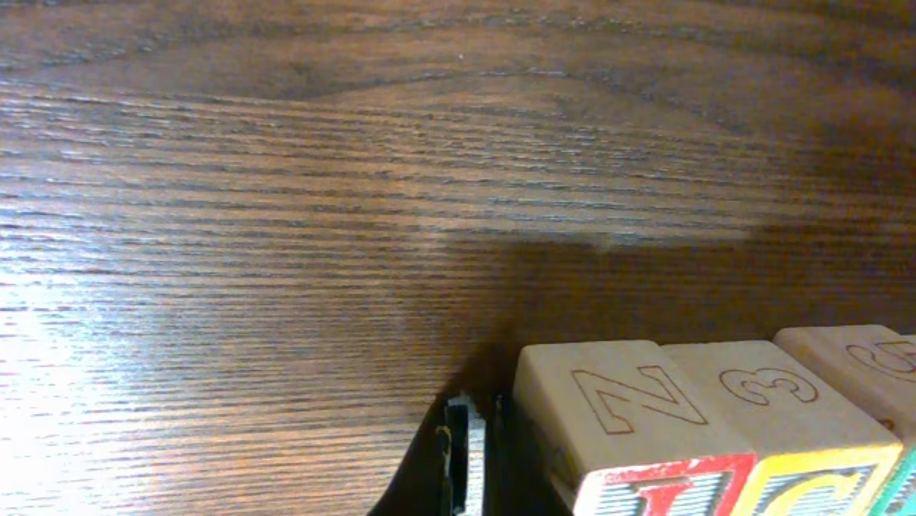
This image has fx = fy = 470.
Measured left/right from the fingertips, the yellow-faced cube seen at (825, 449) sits 6 cm to the right.
